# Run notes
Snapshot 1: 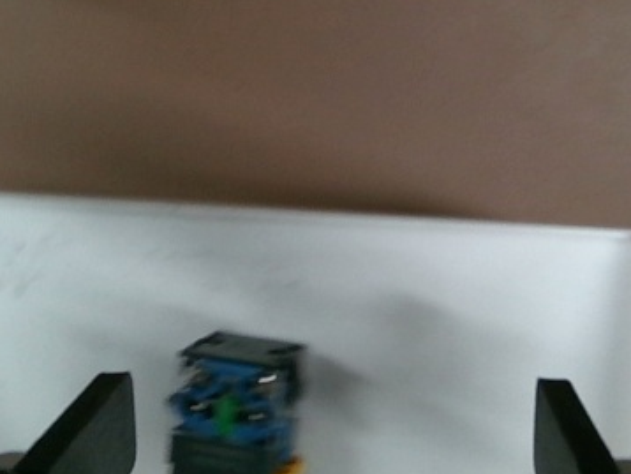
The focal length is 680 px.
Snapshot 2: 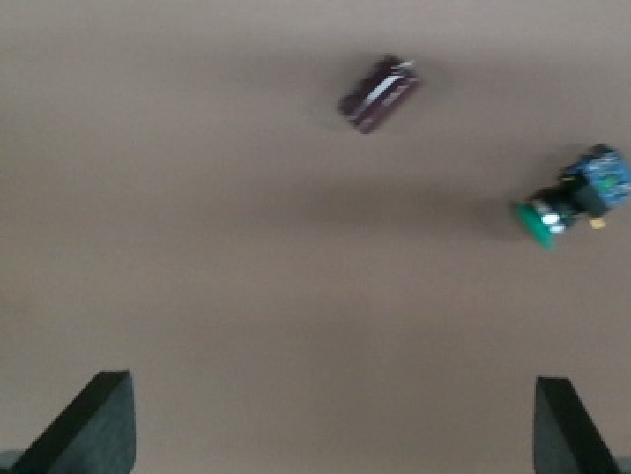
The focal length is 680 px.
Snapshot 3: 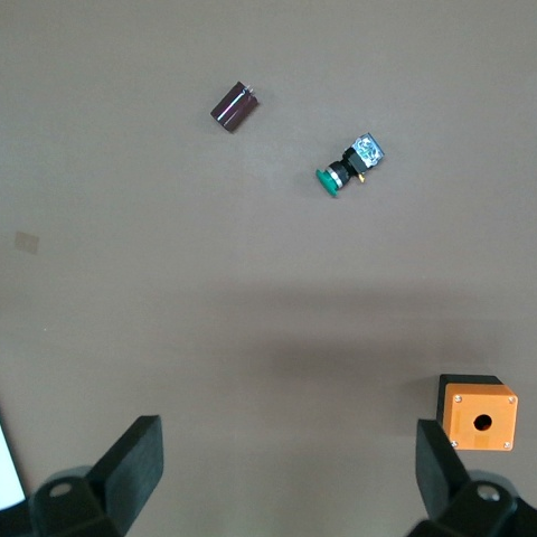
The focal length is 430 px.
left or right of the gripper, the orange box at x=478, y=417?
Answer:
right
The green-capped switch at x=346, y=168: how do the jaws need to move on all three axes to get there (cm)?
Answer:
right: 4 cm; up: 14 cm; forward: 37 cm
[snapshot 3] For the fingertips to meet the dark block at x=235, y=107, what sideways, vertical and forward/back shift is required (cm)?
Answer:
left: 9 cm; up: 21 cm; forward: 37 cm
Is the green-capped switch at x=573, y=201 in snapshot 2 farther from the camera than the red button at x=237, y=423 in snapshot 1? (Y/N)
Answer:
Y
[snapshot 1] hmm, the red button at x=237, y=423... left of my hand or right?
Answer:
left
